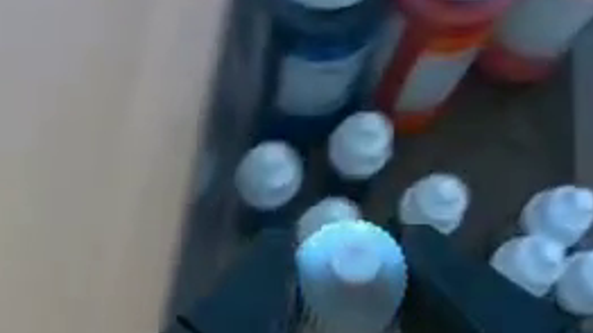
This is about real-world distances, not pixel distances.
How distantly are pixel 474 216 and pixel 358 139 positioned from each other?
6.0 cm

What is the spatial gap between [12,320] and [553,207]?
0.566 ft

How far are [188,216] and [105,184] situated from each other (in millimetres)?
31

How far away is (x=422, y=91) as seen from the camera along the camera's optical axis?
0.25m

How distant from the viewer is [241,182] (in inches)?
9.10

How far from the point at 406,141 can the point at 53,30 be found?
140 mm

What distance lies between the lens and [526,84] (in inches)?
11.32

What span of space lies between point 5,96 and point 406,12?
0.481 feet

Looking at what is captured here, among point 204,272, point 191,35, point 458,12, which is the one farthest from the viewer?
point 191,35

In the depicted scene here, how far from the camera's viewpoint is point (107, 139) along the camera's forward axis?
258 millimetres

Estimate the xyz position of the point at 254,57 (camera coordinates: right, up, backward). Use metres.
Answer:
(-0.016, 0.042, -0.279)

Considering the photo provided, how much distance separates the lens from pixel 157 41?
27.7 cm

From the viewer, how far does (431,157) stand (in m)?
0.27

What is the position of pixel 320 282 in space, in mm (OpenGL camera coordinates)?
(3, -14, -94)

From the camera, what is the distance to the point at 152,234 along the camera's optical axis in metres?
0.25

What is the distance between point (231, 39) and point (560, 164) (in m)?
0.13

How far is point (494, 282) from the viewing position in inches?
3.38

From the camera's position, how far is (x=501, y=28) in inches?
10.42

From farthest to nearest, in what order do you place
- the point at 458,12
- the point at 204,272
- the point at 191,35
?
the point at 191,35 → the point at 204,272 → the point at 458,12

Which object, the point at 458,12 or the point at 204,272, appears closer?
the point at 458,12

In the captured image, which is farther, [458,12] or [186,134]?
[186,134]

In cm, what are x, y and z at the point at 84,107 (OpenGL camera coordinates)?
(-7.7, 2.2, -26.2)

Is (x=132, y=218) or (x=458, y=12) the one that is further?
(x=132, y=218)
